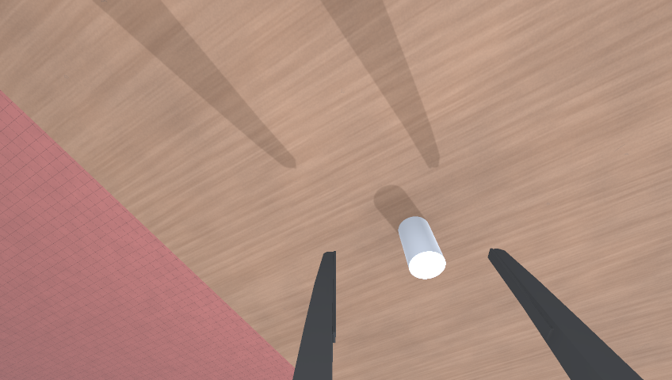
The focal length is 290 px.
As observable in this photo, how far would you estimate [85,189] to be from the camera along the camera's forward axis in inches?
46.34

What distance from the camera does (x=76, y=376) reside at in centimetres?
181.7

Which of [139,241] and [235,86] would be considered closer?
[235,86]

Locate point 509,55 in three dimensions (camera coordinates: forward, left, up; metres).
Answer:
(0.118, -0.071, 0.055)

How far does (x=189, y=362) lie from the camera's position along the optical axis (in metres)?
1.721

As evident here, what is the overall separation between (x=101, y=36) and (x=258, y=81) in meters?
0.065

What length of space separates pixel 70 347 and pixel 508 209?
2.417 metres

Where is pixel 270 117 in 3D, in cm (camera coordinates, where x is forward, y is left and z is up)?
(13.2, 3.0, 3.3)

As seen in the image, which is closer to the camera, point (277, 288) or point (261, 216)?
point (261, 216)

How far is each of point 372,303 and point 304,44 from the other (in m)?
0.155

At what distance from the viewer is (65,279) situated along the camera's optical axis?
142.1 cm

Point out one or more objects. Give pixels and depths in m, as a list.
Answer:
- cap [421, 248]: 0.132 m

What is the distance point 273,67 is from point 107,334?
2135 millimetres

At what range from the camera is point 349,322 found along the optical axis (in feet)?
0.644

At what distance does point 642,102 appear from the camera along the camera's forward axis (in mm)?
125

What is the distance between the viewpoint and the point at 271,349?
1647 millimetres

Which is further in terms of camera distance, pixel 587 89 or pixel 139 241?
pixel 139 241

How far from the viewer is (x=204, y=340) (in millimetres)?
1619
